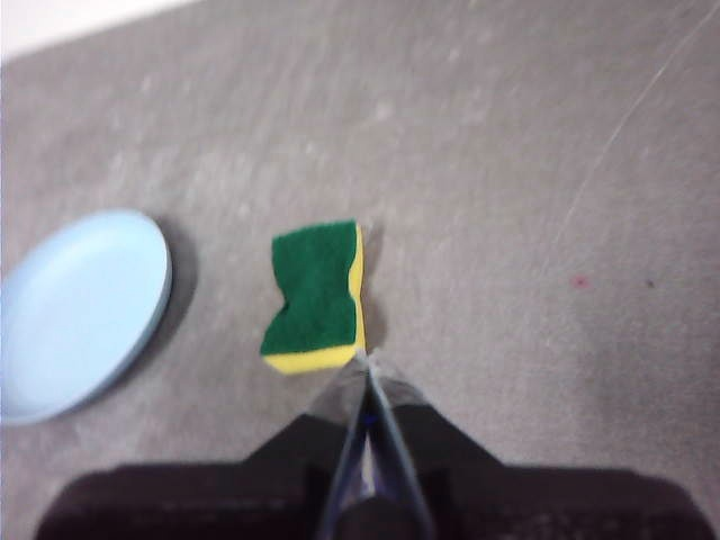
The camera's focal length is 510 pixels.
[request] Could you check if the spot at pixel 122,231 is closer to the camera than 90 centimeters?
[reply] Yes
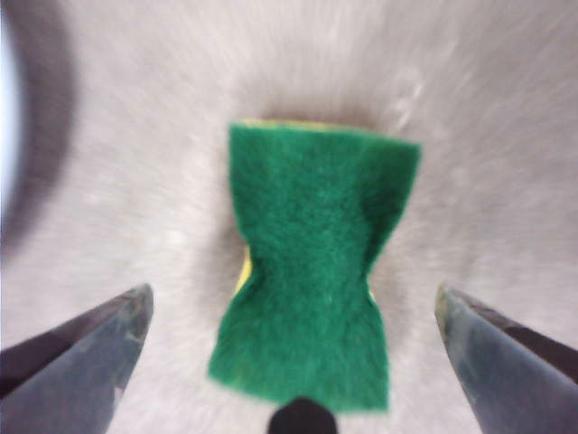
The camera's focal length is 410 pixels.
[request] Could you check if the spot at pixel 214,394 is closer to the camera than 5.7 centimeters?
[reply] No
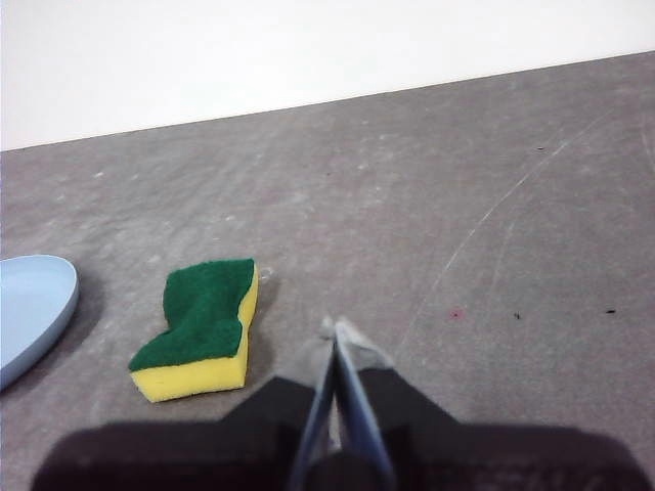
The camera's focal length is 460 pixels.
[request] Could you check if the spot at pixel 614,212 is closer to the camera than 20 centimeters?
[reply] No
